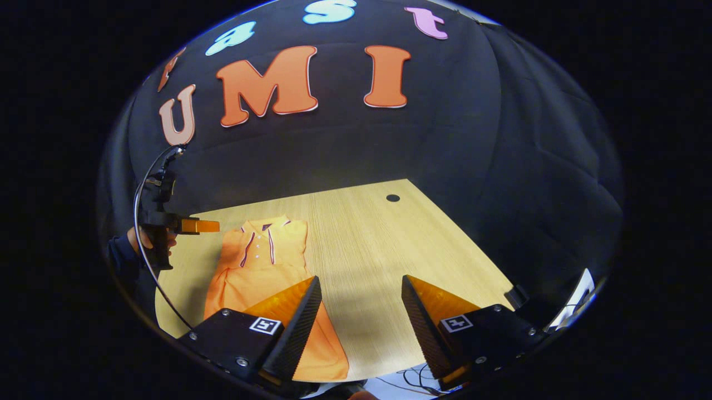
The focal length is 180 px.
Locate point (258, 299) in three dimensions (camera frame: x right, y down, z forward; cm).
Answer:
(-20.9, 23.1, 28.8)

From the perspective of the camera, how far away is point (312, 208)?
63.1 centimetres

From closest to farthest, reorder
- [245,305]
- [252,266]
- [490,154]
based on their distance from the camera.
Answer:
1. [245,305]
2. [252,266]
3. [490,154]

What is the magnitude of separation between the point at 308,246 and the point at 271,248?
4.06 inches

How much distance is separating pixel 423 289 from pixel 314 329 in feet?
0.872

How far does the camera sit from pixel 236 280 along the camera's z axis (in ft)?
1.056

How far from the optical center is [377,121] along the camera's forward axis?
1.877ft

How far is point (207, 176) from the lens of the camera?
1.758 ft

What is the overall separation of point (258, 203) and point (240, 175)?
0.514 ft

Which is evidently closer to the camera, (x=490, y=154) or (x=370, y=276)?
(x=370, y=276)

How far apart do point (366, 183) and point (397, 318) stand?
60.6cm

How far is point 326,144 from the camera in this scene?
596mm

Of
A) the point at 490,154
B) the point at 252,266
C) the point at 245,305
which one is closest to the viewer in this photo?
the point at 245,305

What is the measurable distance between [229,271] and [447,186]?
0.900 meters

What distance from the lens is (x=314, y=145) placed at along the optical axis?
0.590 meters

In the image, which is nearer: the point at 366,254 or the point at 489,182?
the point at 366,254

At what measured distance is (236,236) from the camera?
0.458 meters

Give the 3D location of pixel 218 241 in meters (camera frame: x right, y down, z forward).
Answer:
(-0.458, 0.141, 0.451)

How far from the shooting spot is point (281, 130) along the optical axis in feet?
1.697

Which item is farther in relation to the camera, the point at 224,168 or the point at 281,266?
the point at 224,168

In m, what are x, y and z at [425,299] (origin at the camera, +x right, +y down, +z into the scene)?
(0.047, 0.073, 0.099)

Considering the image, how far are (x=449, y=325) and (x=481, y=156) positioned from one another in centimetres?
73.4

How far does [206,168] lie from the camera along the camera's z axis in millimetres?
514
